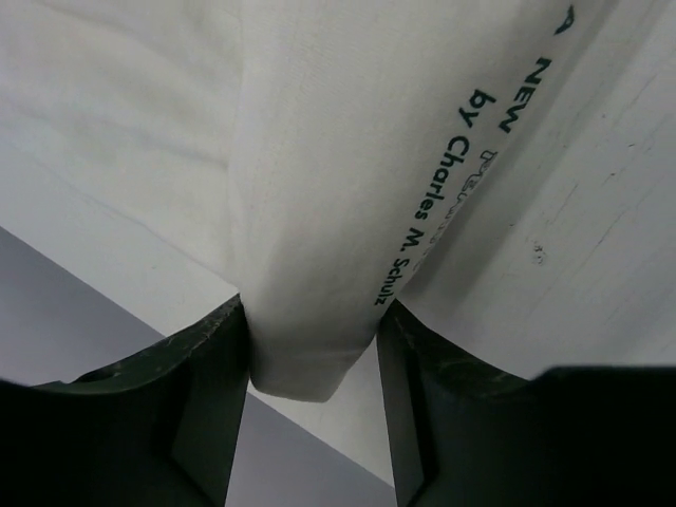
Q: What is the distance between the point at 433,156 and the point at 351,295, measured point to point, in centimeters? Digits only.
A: 4.2
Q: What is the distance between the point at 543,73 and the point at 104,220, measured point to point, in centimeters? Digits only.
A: 21.8
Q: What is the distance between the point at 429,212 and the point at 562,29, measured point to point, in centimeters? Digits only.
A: 4.2
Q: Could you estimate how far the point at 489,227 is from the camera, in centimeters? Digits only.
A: 12.6
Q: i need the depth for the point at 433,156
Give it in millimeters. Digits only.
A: 85
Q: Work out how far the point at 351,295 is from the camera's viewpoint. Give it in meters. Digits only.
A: 0.109
